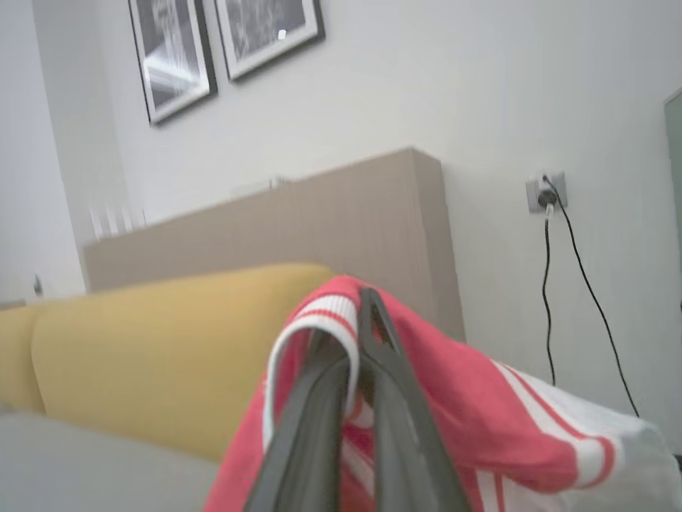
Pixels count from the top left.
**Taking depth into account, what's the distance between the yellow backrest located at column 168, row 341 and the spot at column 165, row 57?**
1.254 m.

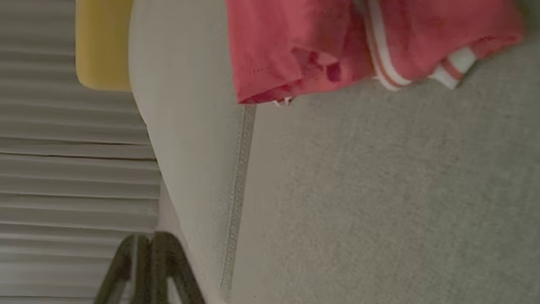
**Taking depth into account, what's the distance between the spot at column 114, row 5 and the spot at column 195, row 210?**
2.156 m.

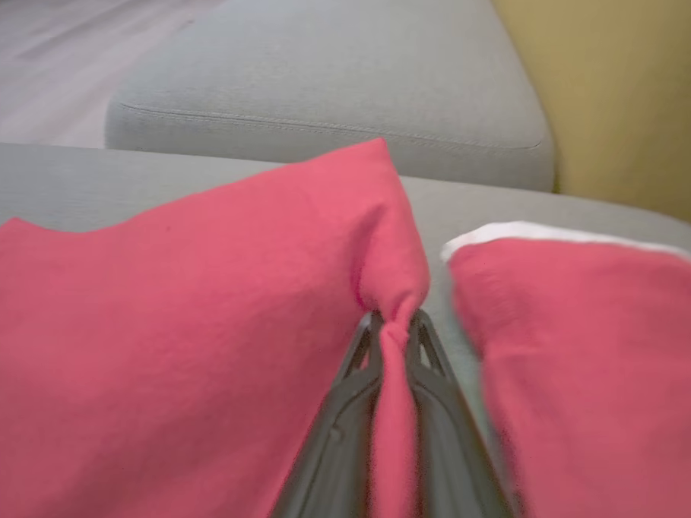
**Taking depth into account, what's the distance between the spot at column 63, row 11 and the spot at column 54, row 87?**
1.042 m.

